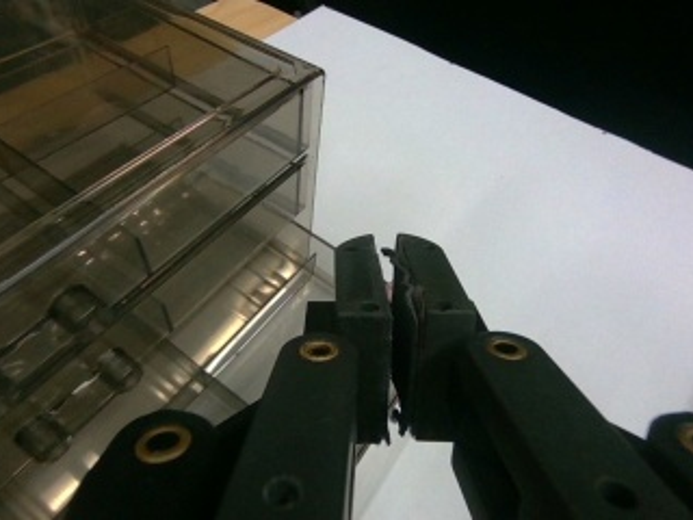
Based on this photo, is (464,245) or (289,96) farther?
(464,245)

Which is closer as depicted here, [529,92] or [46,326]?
[46,326]

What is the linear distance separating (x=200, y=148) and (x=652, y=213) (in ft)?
0.917

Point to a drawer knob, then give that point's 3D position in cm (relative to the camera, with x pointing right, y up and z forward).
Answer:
(44, 434), at (-8.2, -4.7, 12.5)

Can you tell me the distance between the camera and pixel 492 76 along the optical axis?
42.1cm

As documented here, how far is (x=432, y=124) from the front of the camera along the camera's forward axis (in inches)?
12.59

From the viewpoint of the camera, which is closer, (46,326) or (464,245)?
(46,326)

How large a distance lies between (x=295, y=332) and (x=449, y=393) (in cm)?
13.8

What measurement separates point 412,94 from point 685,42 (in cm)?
22.1

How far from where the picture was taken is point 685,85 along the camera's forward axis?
37.5cm

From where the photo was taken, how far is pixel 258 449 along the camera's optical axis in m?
0.055

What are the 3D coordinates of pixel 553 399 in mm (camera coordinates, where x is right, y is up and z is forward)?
(28, -19, 63)

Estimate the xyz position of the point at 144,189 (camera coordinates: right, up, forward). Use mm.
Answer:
(-53, 18, 121)

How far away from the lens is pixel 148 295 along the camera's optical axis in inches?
5.54

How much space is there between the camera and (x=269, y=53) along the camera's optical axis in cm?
15.7

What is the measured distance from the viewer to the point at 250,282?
0.214 m

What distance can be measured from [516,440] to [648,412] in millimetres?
196

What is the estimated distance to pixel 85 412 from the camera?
0.136 metres
